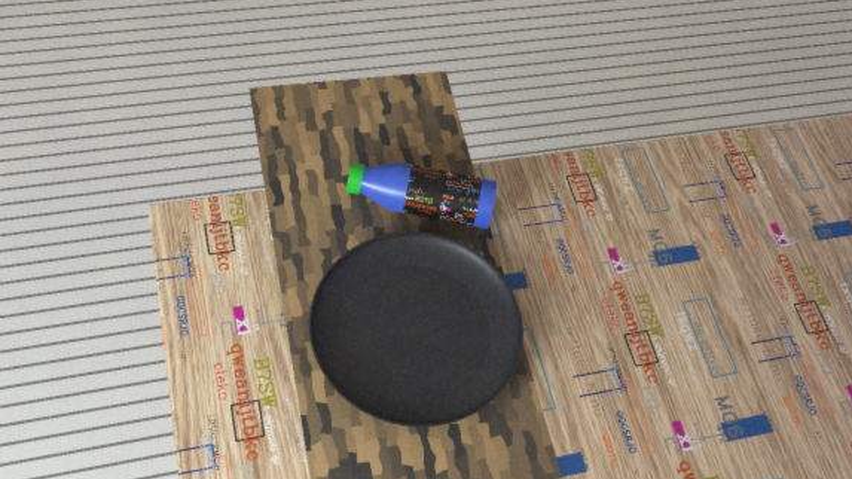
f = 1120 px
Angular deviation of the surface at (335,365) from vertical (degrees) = 66
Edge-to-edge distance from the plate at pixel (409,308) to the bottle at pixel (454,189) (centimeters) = 2
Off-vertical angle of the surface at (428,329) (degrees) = 90
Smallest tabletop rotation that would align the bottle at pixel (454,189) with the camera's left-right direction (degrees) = 8
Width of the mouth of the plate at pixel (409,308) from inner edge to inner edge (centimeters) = 19
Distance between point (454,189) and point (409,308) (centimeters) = 12
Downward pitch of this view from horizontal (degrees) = 58
